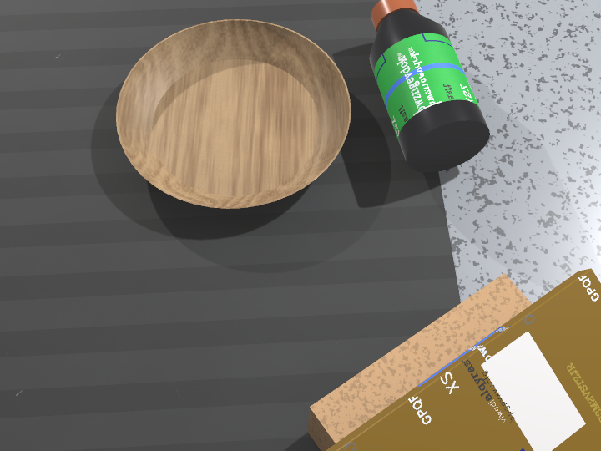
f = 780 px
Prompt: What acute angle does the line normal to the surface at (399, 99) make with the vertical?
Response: 60 deg

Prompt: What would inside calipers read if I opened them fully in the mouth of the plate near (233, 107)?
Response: 144 millimeters

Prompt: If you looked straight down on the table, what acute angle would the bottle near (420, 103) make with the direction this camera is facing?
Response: 15 deg

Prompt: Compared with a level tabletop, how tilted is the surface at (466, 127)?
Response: 90 deg

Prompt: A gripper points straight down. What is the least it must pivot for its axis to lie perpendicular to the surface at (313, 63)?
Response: 44 deg

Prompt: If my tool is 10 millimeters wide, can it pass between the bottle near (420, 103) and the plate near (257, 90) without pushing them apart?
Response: yes

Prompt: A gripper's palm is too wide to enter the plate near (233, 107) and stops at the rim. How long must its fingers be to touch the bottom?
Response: 18 millimeters

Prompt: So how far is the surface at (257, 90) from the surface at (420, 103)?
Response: 117 millimeters

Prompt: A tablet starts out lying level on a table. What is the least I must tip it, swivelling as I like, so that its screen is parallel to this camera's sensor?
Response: 29 deg

